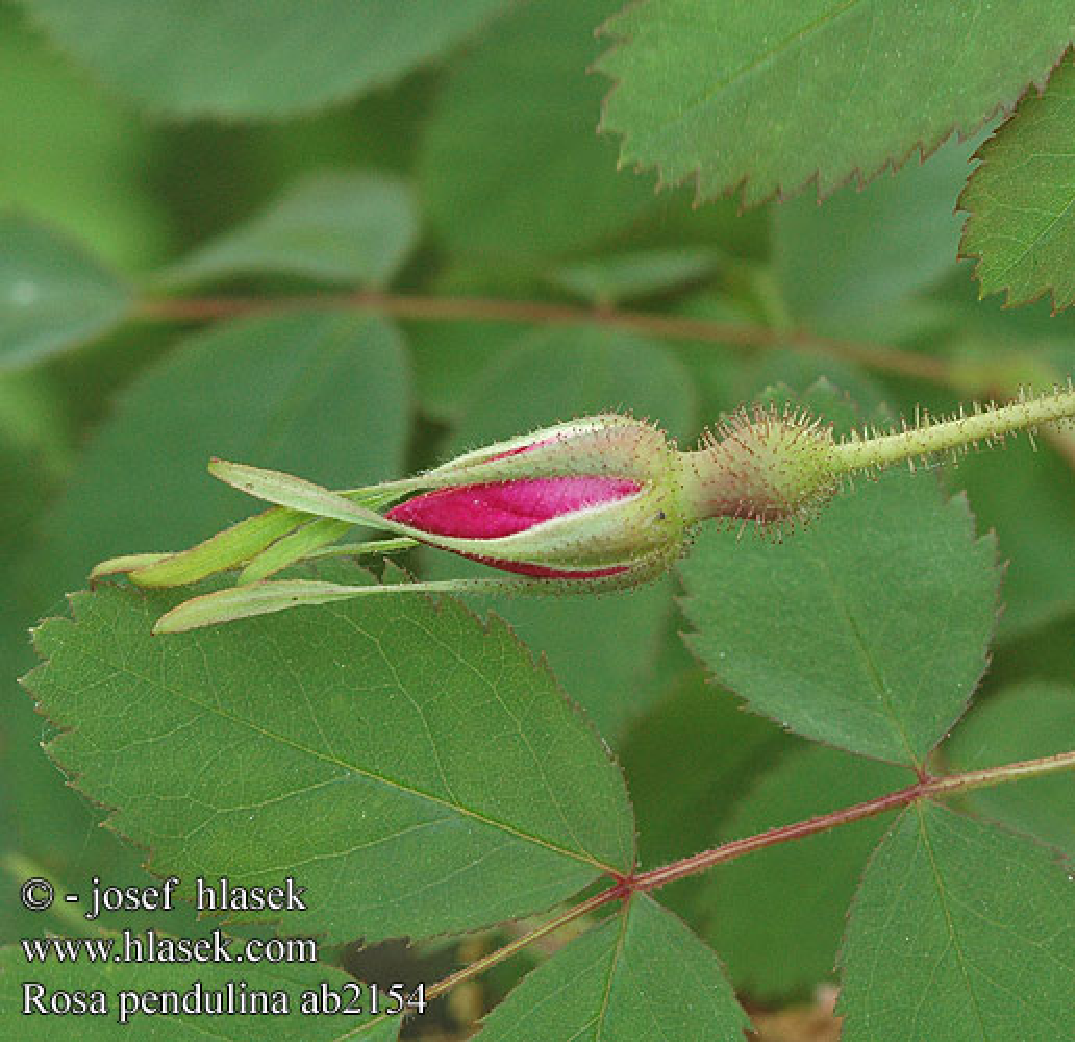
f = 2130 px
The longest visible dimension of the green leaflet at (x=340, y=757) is 4 cm.
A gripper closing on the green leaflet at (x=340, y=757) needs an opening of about 2 cm.
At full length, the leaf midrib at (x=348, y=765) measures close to 3 cm.
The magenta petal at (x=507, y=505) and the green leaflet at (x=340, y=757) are 2 cm apart.
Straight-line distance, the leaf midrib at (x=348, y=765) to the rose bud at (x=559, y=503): 2 cm.
